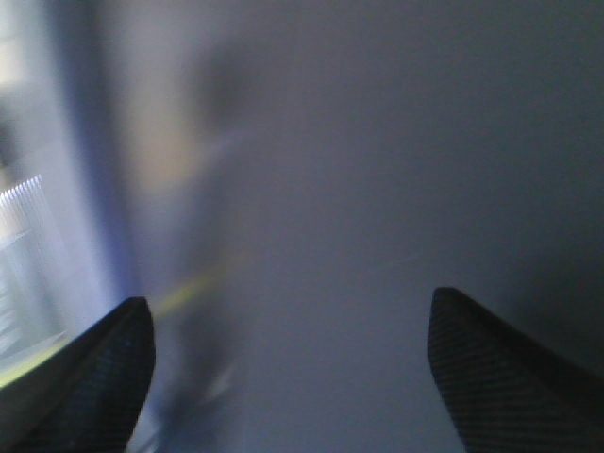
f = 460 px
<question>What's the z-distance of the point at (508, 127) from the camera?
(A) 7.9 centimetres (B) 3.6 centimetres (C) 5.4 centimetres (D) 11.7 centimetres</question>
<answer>D</answer>
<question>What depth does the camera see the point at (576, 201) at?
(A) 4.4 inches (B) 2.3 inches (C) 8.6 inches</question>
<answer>A</answer>
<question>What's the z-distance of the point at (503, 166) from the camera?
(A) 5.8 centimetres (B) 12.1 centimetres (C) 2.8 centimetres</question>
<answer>B</answer>
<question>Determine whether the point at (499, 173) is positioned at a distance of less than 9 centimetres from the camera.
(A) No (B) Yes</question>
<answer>A</answer>
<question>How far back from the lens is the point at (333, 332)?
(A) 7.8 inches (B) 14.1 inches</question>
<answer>A</answer>
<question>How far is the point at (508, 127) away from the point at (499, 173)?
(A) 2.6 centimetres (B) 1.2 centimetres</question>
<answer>B</answer>
